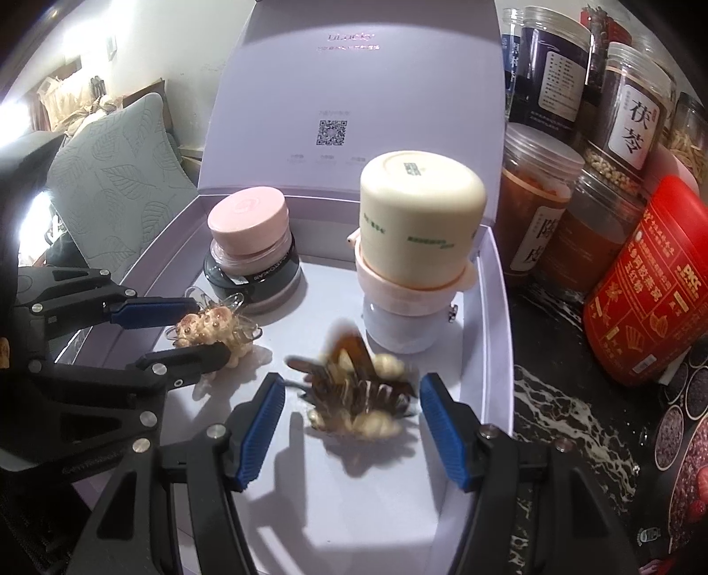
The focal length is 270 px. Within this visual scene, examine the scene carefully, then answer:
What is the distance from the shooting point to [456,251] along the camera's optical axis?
0.099 meters

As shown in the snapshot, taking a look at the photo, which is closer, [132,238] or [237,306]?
[237,306]

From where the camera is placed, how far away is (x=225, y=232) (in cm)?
13.5

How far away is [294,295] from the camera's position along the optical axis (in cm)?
18.7

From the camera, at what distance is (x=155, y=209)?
0.583m

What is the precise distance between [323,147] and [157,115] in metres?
0.789

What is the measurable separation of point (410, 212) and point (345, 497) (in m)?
0.133

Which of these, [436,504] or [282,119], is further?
[282,119]

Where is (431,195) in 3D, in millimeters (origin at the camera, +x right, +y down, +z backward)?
(27, -38, -85)

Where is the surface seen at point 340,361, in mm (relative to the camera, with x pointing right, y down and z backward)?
(-5, 24, -116)

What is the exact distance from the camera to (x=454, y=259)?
0.336ft

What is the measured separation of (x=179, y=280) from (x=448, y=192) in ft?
0.651

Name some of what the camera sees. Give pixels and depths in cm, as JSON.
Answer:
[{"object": "cream jar", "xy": [418, 217], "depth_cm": 8.8}, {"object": "box", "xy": [491, 310], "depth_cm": 12.5}, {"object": "brown hair clip", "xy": [359, 394], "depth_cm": 11.3}]

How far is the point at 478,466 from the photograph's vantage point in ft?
0.208

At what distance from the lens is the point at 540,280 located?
188mm

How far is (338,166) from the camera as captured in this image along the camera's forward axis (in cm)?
15.6

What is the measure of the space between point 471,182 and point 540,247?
112 mm

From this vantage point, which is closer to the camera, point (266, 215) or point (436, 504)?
point (436, 504)
